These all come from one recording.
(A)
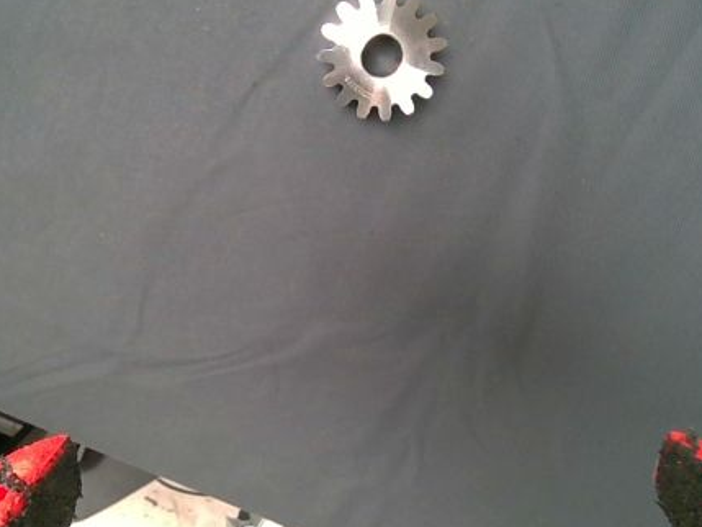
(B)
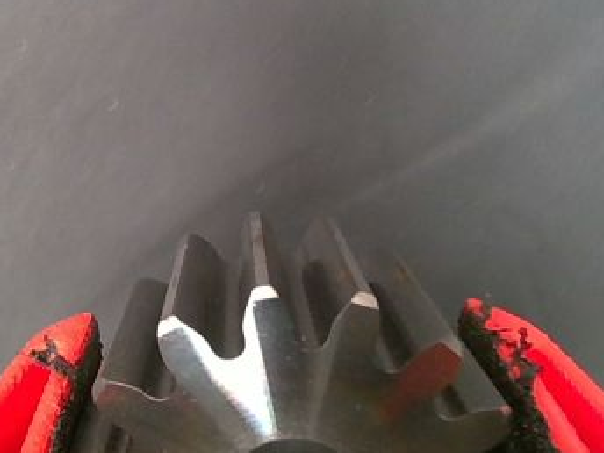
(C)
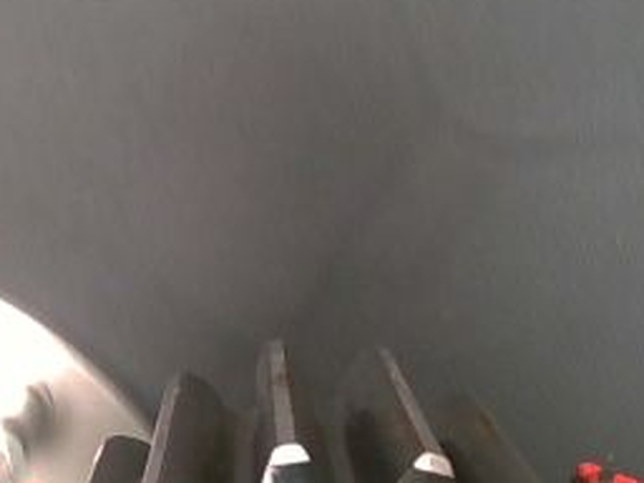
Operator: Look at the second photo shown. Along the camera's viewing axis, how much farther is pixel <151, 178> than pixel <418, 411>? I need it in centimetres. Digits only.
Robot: 9.5
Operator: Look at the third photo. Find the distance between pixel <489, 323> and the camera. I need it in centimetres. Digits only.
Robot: 18.3
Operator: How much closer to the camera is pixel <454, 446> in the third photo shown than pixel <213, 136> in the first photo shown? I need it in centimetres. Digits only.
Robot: 20.7
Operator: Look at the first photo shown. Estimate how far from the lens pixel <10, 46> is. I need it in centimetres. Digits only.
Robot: 27.3
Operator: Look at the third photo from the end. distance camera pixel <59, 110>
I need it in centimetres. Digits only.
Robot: 28.4
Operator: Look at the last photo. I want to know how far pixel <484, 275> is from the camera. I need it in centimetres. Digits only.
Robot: 18.1
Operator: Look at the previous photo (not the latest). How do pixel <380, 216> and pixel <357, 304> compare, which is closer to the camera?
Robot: pixel <357, 304>
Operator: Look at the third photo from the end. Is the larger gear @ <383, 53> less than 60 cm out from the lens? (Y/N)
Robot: Y
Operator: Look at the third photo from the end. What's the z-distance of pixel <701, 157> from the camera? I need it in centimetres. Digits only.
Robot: 30.9
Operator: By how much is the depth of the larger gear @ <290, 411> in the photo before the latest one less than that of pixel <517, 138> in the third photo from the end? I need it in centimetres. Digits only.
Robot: 22.7
